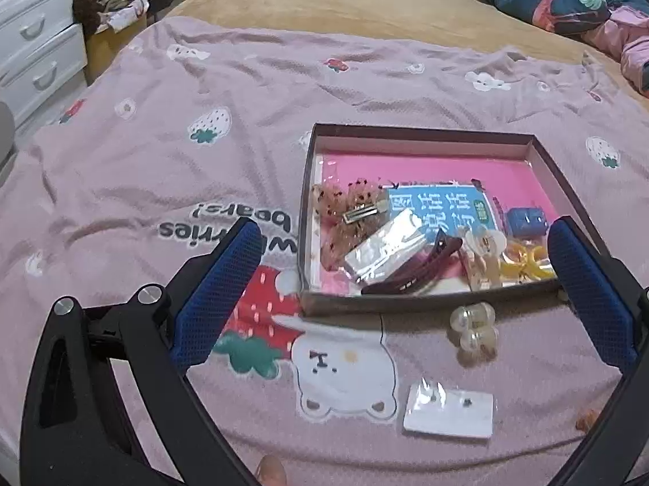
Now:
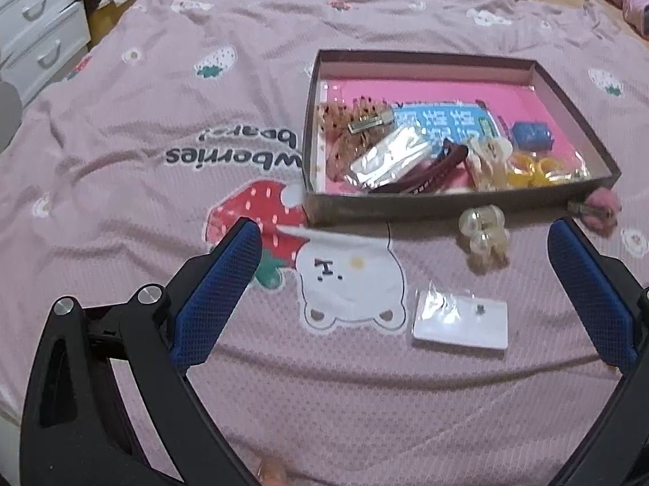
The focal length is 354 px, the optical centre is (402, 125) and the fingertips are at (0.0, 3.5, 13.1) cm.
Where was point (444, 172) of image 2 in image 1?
[437, 264]
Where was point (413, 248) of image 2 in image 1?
[405, 341]
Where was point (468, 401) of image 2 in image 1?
[453, 482]
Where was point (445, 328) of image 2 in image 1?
[433, 419]
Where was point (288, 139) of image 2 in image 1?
[282, 222]
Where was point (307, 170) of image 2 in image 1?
[302, 263]
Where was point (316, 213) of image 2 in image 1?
[311, 307]
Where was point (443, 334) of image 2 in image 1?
[431, 424]
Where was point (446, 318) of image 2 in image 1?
[435, 410]
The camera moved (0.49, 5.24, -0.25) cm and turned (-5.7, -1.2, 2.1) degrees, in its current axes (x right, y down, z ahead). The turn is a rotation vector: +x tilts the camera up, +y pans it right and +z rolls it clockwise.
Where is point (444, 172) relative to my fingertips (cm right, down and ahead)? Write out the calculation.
In image 1: (437, 264)
Lens distortion: too large to triangulate
Depth: about 31.2 cm
Right of the camera = (x - centre x) * depth / focal length = (444 - 402) * 31.2 / 354 = 3.7 cm
Down from the camera = (y - centre y) * depth / focal length = (172 - 125) * 31.2 / 354 = 4.1 cm
From the fingertips = (right, down, depth) - fingertips = (3.7, 4.1, 31.2) - (0.0, 3.5, 13.1) = (3.7, 0.6, 18.1) cm
Between the fingers? no
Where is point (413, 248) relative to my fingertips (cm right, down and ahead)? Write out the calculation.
In image 1: (405, 341)
Lens distortion: too large to triangulate
Depth: about 26.1 cm
Right of the camera: about 0.8 cm
Down from the camera: about 9.4 cm
From the fingertips = (right, down, depth) - fingertips = (0.8, 9.4, 26.1) - (0.0, 3.5, 13.1) = (0.8, 5.9, 13.0) cm
Between the fingers? no
